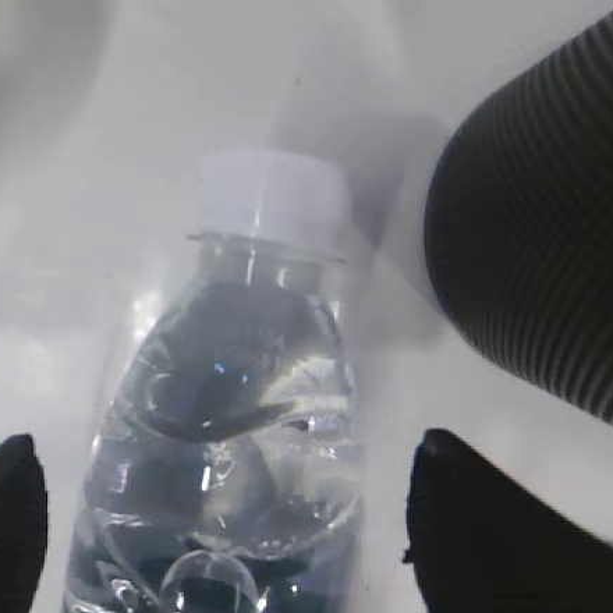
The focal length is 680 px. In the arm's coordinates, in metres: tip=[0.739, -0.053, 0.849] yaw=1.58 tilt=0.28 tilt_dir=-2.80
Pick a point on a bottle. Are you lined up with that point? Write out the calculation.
Bottle: pixel (231, 486)
Going straight down, the gripper lands at: (222, 448)
Gap right in the picture ≈ 0.002 m
Gap up in the picture ≈ -0.007 m
Picture right, in the arm's axes = (cos(yaw), sin(yaw)) = (cos(1.58), sin(1.58)) = (-0.009, 1.000)
Picture up, in the arm's axes = (-sin(yaw), cos(yaw)) = (-1.000, -0.009)
Move = gap right × picture right + gap up × picture up = 0.002 × (-0.009, 1.000) + (-0.007) × (-1.000, -0.009) = (0.007, 0.002) m
Goal = tip + move = (0.739, -0.053) + (0.007, 0.002) = (0.746, -0.051) m
Distance to move = √(0.007² + 0.002²) = 0.007 m
Lined up (within 0.02 m)? 0.007 < 0.02, so yes
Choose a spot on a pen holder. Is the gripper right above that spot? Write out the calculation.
Pen holder: pixel (562, 211)
Going straight down, the gripper lands at: (222, 448)
Gap right in the picture ≈ 0.046 m
Gap up in the picture ≈ 0.043 m
Picture right, in the arm's axes = (cos(yaw), sin(yaw)) = (cos(1.58), sin(1.58)) = (-0.009, 1.000)
Picture up, in the arm's axes = (-sin(yaw), cos(yaw)) = (-1.000, -0.009)
Move = gap right × picture right + gap up × picture up = 0.046 × (-0.009, 1.000) + 0.043 × (-1.000, -0.009) = (-0.043, 0.046) m
Goal = tip + move = (0.739, -0.053) + (-0.043, 0.046) = (0.696, -0.007) m
Distance to move = √((-0.043)² + 0.046²) = 0.063 m
Lined up (within 0.02 m)? 0.063 ≥ 0.02, so no
